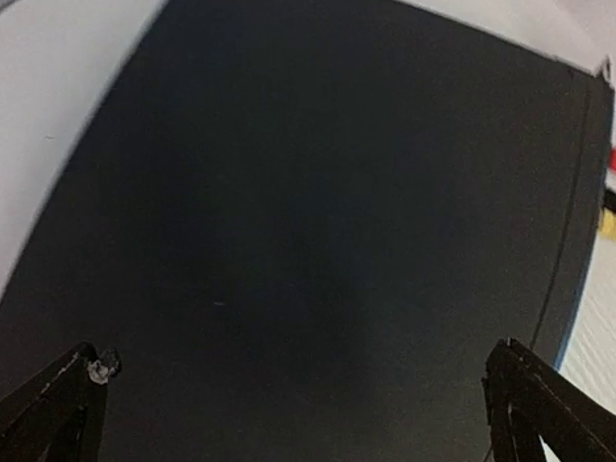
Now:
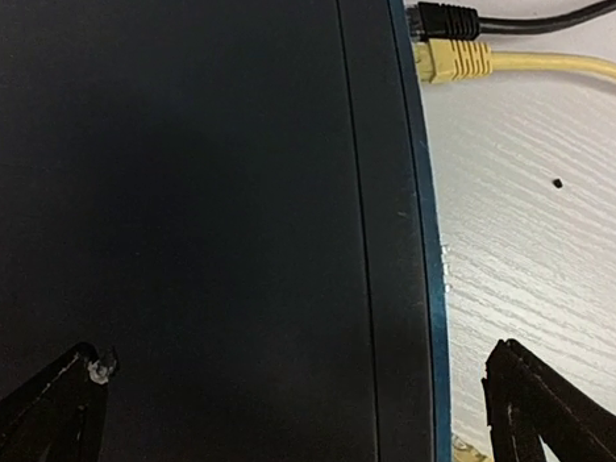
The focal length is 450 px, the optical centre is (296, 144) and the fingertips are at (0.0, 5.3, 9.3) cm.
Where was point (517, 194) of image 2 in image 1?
[603, 315]
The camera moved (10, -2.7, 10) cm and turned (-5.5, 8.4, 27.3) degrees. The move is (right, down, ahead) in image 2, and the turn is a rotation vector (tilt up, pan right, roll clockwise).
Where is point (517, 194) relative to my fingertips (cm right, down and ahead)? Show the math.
Same point in image 1: (603, 315)
Lens distortion: noticeable, but triangulation still works here
Without the rotation = (603, 315) rotated by (5.5, -8.4, -27.3) degrees = (541, 129)
Disparity in y = 129 − 194 = -65 px
Pixels from centre = 129 − 144 = -15 px
Depth = (focal length × move down − pixels from centre × move ahead) ÷ disparity = (450 × (-2.7) − (-15) × 10) ÷ (-65) = (-1215 − (-150)) ÷ (-65) = -1065 ÷ (-65) = 16.4 cm
Right of the camera ≈ 8.8 cm
Down from the camera ≈ 2.0 cm
Offset = (right, down, depth) − fingertips = (8.8, 2.0, 16.4) − (0.0, 5.3, 9.3) = (8.8, -3.3, 7.1) cm
Would the fingertips close on that exact spot? no
